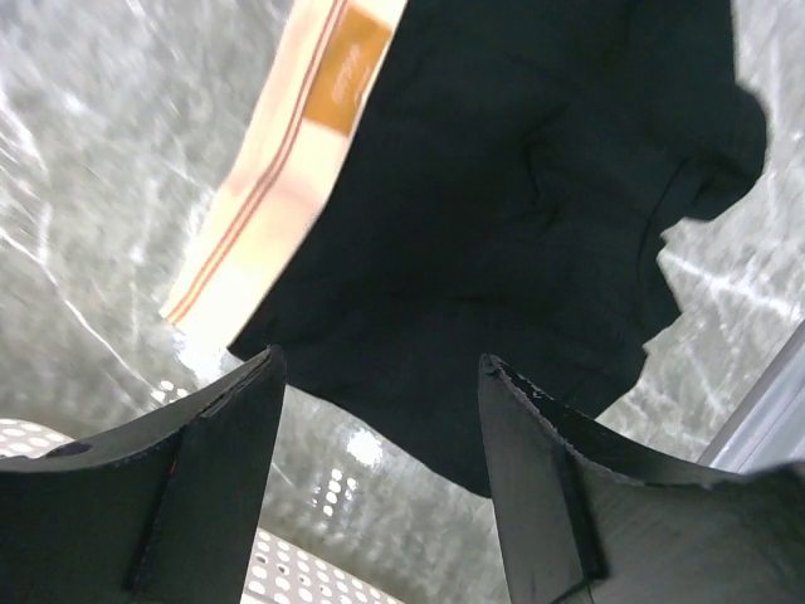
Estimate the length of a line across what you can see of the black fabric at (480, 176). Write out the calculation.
Real span ≈ 18.4 cm
Endpoints: (365, 109), (669, 287)
Span in the image = √((669 - 365)² + (287 - 109)²) = 352 px
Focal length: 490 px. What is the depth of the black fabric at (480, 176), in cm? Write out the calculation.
Depth = focal length × real span / span in the image = 490 × 18.4 / 352 = 25.6 cm
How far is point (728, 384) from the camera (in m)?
0.284
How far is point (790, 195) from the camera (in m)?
0.273
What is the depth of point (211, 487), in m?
0.094
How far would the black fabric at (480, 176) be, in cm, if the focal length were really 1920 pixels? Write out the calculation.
Depth = focal length × real span / span in the image = 1920 × 18.4 / 352 = 100.4 cm
